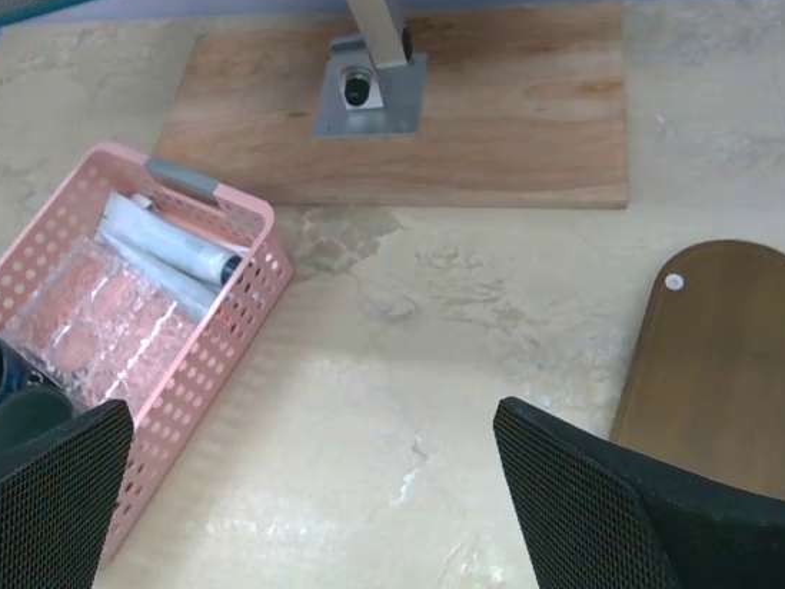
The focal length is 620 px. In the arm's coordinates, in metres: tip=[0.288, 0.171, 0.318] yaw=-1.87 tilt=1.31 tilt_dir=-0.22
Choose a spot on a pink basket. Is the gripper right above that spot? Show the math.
Pink basket: at (196, 202)
Going straight down, the gripper lands at: (453, 556)
Gap right in the image ≈ -0.179 m
Gap up in the image ≈ 0.275 m
Image right, in the arm's axes = (cos(yaw), sin(yaw)) = (cos(-1.87), sin(-1.87)) = (-0.295, -0.956)
Image up, in the arm's axes = (-sin(yaw), cos(yaw)) = (0.956, -0.295)
Move = gap right · image right + gap up · image up = -0.179 · (-0.295, -0.956) + 0.275 · (0.956, -0.295) = (0.316, 0.090) m
New position = tip + move = (0.288, 0.171) + (0.316, 0.090) = (0.604, 0.261) m
Length of the move = √(0.316² + 0.090²) = 0.329 m
Lined up (within 0.02 m)? 0.329 ≥ 0.02, so no
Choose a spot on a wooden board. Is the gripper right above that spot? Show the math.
Wooden board: at (727, 375)
Going straight down, the gripper lands at: (453, 556)
Gap right in the image ≈ 0.181 m
Gap up in the image ≈ 0.089 m
Image right, in the arm's axes = (cos(yaw), sin(yaw)) = (cos(-1.87), sin(-1.87)) = (-0.295, -0.956)
Image up, in the arm's axes = (-sin(yaw), cos(yaw)) = (0.956, -0.295)
Move = gap right · image right + gap up · image up = 0.181 · (-0.295, -0.956) + 0.089 · (0.956, -0.295) = (0.032, -0.199) m
New position = tip + move = (0.288, 0.171) + (0.032, -0.199) = (0.320, -0.028) m
Length of the move = √(0.032² + (-0.199)²) = 0.202 m
Lined up (within 0.02 m)? 0.202 ≥ 0.02, so no
